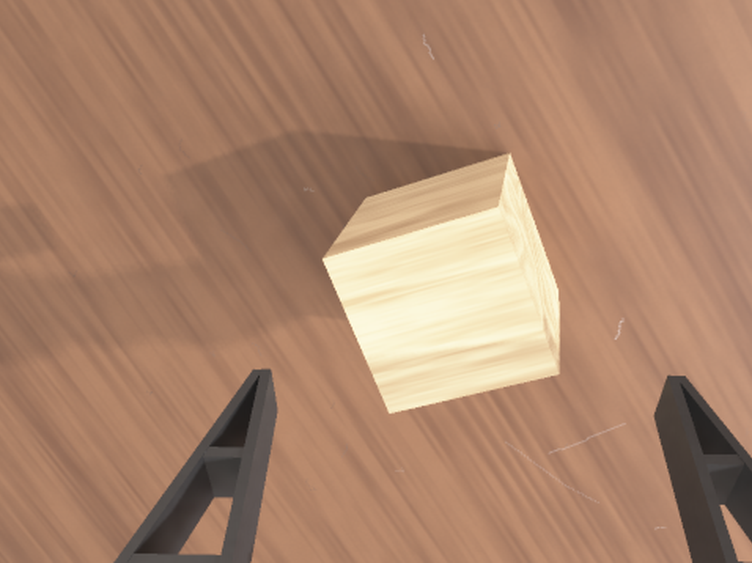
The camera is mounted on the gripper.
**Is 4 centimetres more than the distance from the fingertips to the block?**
yes

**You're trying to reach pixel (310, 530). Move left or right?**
left

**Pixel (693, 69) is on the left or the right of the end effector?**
right

